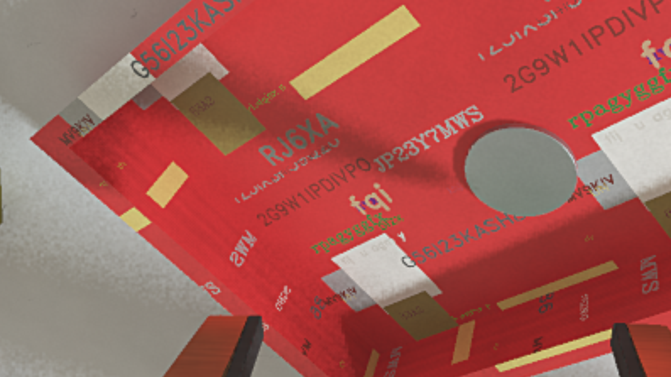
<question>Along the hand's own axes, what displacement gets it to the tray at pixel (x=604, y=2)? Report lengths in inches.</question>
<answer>Right by 1.1 inches / up by 2.1 inches / forward by 0.9 inches.</answer>
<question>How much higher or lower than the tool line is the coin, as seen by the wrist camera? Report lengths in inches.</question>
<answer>Up by 0.6 inches.</answer>
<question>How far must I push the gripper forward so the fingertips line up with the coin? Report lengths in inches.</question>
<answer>Around 1.1 inches.</answer>
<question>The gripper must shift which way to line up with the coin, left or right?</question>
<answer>Right.</answer>
